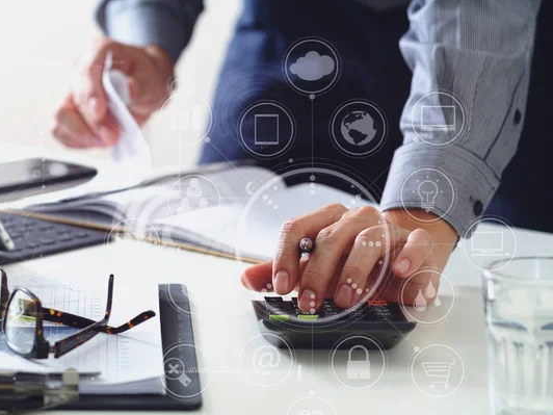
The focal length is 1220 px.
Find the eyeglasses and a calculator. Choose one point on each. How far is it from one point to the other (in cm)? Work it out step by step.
Eyeglasses: at (33, 314), depth ≈ 102.6 cm
Calculator: at (332, 323), depth ≈ 105.8 cm
Difference across the image ≈ 25.3 cm
Depth difference = 105.8 − 102.6 = 3.2 cm
Distance = √(difference across the image² + depth difference²) = √(25.3² + 3.2²) = 25.5 cm
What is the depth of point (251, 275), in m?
1.137
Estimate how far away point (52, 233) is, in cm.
131.2
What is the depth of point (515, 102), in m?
1.330
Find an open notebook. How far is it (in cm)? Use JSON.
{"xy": [202, 210], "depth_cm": 123.1}
